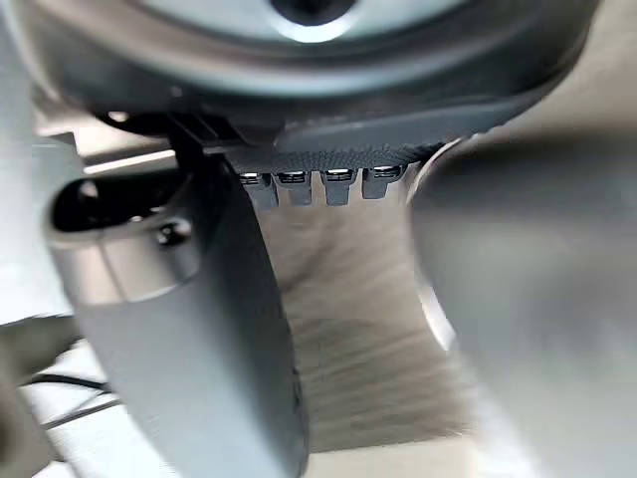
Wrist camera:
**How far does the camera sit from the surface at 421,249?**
9 cm

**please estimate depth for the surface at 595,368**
5 cm

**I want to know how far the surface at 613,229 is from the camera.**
6 cm

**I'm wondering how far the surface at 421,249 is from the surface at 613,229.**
4 cm

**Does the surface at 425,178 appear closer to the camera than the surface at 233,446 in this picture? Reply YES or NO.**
NO

